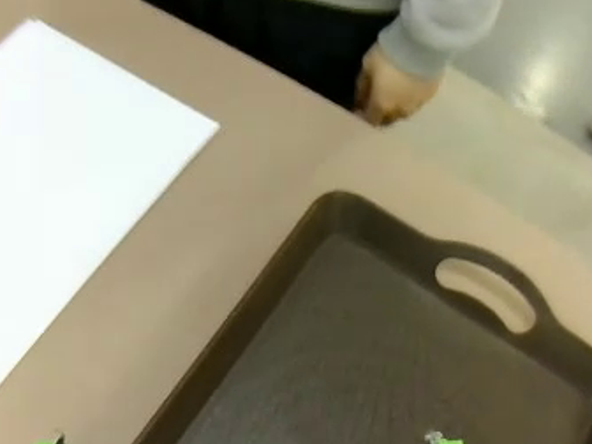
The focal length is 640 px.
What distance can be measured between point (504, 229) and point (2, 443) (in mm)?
413

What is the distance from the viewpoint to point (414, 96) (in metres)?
0.638

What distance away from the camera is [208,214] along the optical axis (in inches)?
18.60

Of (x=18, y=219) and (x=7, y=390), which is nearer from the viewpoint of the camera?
(x=7, y=390)

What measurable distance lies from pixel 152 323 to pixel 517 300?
27.2 centimetres

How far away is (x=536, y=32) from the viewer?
6.463ft

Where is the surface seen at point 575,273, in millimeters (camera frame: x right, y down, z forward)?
(233, 40, 495)

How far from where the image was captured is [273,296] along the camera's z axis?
437 mm

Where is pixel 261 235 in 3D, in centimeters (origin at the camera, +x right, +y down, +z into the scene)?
(-2.5, 1.0, 47.0)

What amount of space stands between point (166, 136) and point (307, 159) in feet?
0.374

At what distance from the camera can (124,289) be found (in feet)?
1.430

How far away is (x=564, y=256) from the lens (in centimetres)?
50.1

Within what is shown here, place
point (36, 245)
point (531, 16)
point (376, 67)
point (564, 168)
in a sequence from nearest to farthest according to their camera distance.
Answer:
point (36, 245) < point (376, 67) < point (564, 168) < point (531, 16)

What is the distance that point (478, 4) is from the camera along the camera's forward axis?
0.529 metres

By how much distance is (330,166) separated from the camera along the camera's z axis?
50.7 centimetres

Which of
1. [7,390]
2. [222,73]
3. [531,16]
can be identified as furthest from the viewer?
[531,16]

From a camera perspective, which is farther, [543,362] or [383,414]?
[543,362]

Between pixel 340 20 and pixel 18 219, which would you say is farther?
pixel 340 20

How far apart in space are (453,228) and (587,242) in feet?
4.252

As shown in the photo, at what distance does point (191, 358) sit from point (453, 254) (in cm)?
20.2

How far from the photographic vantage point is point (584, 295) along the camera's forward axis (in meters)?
0.487

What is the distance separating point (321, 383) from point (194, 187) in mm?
176

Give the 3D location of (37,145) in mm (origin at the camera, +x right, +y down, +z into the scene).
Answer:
(-206, -64, 480)
